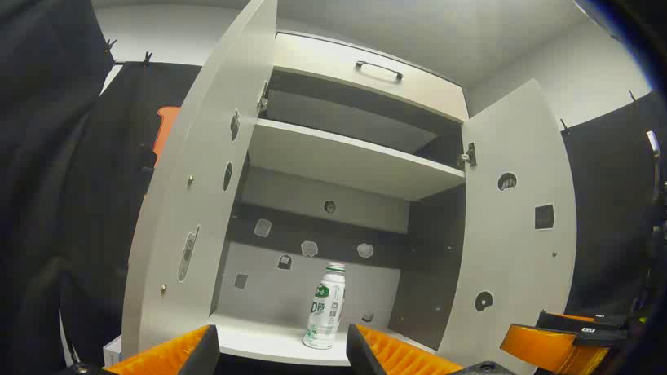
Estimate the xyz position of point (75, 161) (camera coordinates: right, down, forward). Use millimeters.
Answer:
(-852, -128, 551)

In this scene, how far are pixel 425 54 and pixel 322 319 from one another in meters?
1.833

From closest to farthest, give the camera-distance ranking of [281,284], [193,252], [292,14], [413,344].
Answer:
[193,252], [413,344], [281,284], [292,14]

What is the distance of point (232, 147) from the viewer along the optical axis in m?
0.311

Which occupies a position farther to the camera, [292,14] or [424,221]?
[292,14]

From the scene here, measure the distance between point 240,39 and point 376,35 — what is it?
5.614 ft

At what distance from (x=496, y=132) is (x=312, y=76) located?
1.397 ft

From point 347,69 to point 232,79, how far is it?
39.9 centimetres

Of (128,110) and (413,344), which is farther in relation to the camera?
(128,110)

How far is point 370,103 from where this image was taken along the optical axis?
0.609 metres

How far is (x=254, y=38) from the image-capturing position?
27.1 centimetres

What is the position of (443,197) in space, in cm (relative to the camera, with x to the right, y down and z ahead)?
(28.5, 2.5, 62.9)

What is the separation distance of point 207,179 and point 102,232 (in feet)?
2.501

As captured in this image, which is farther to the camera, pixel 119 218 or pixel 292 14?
pixel 292 14

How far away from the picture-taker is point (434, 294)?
53.1 cm

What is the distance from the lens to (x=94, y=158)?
0.615 metres

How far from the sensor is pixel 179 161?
0.151 meters

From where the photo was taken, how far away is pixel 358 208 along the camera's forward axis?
2.426 ft

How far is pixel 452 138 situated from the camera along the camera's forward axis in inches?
24.80

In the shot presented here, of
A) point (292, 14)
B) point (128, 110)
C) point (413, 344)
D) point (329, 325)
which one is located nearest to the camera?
point (329, 325)

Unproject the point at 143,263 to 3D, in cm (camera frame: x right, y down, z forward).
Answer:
(-11.2, 5.1, 11.9)

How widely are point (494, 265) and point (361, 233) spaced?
1.308ft

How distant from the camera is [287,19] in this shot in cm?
154.3
